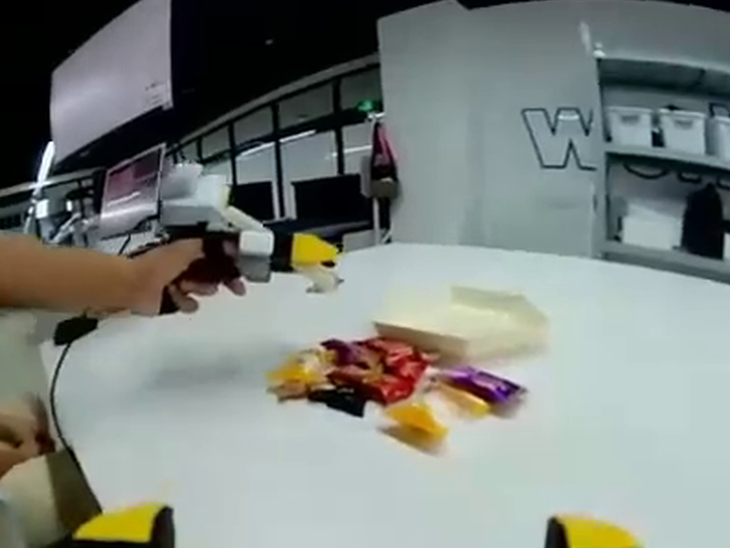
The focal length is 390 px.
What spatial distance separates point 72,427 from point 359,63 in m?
3.74

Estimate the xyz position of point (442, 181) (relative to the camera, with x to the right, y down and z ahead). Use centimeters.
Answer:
(55.4, -68.3, 270.4)

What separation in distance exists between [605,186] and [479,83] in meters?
1.23

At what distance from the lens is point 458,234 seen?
271.4cm

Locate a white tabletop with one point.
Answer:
(705,447)

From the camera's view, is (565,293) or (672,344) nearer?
(672,344)

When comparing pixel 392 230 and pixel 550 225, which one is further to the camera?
pixel 392 230

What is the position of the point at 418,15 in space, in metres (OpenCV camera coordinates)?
(0.422, -2.059, 2.515)

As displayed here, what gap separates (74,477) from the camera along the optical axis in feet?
1.39

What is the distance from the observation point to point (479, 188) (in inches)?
102.46

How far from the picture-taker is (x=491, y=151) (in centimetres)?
252.1

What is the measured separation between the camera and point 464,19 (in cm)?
238.5

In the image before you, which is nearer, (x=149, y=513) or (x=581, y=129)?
(x=149, y=513)

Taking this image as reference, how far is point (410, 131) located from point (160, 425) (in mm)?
2785

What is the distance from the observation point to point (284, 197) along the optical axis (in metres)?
4.20

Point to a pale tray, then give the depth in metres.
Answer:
(462,322), 0.476 metres

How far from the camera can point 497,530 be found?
0.16 meters

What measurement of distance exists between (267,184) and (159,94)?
2.54 m

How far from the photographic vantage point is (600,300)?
0.58 metres
